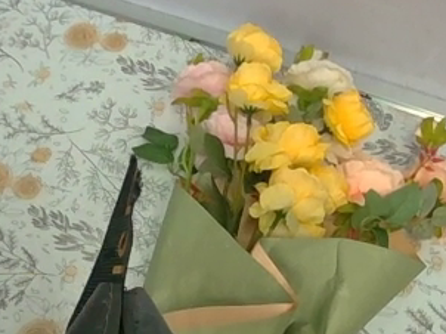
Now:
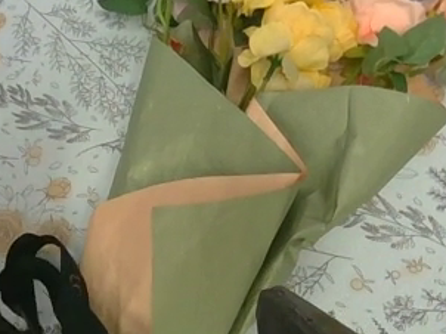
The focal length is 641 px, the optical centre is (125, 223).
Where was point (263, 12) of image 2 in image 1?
[271, 173]
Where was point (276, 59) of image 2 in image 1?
[281, 213]
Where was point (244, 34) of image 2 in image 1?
[254, 188]
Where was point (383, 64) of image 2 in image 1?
[368, 221]
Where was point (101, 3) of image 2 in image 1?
[134, 149]
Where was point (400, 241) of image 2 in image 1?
out of view
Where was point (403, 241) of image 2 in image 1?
out of view
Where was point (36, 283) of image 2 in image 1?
out of view
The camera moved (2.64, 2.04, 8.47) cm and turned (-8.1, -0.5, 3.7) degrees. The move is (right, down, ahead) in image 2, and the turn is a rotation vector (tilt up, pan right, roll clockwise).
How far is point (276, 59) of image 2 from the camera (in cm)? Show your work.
Same point in image 1: (281, 213)
Lens distortion: small
Without the rotation = (281, 213) rotated by (8.1, 0.5, -3.7) degrees = (285, 111)
Shift in y = 111 - 59 = 52 px
Pixels from centre = 111 - 223 = -112 px
Depth = (focal length · move down - pixels from centre · move ahead) / shift = (641 · 2.04 - (-112) · 8.47) / 52 = (1307.64 - (-948.64)) / 52 = 2256.28 / 52 = 43.4 cm
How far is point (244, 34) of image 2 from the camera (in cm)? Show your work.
Same point in image 1: (254, 188)
Lens distortion: small
Without the rotation = (254, 188) rotated by (8.1, 0.5, -3.7) degrees = (257, 87)
Shift in y = 87 - 34 = 53 px
Pixels from centre = 87 - 223 = -136 px
Depth = (focal length · move down - pixels from centre · move ahead) / shift = (641 · 2.04 - (-136) · 8.47) / 53 = (1307.64 - (-1151.92)) / 53 = 2459.56 / 53 = 46.4 cm
